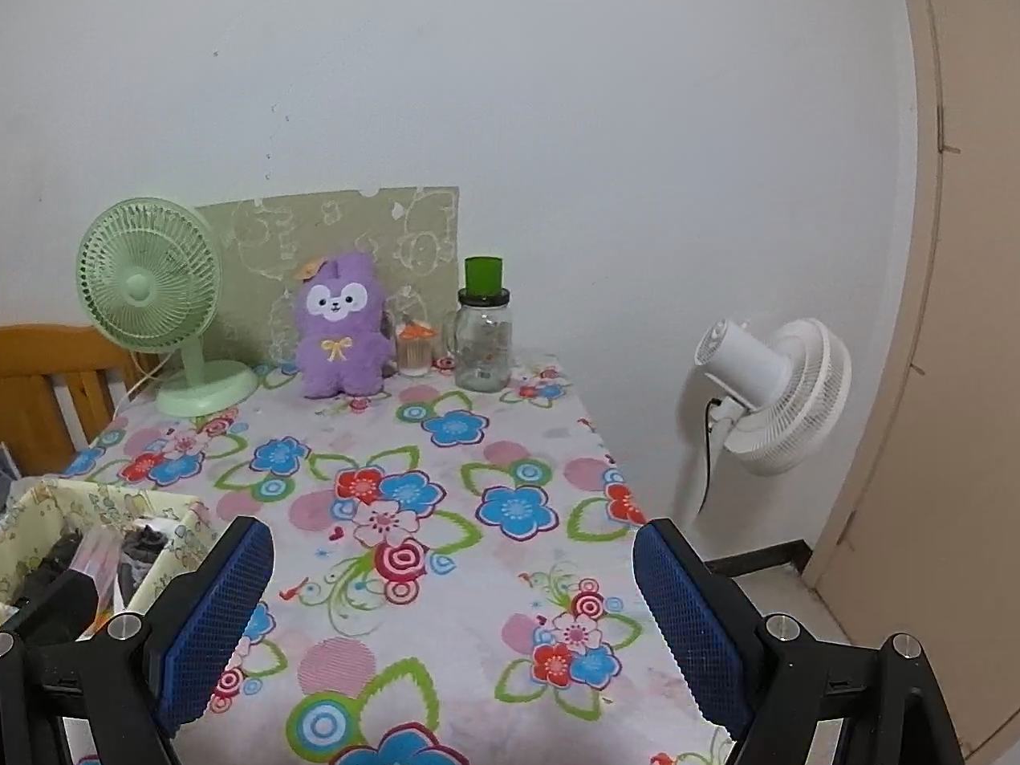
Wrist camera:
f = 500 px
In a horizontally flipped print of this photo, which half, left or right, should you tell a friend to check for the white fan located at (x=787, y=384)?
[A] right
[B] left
B
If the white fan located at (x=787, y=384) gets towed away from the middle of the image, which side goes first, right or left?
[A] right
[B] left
A
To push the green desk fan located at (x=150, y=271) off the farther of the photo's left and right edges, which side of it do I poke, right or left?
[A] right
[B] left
B
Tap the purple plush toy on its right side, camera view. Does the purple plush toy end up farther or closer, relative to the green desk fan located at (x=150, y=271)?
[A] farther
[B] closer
B
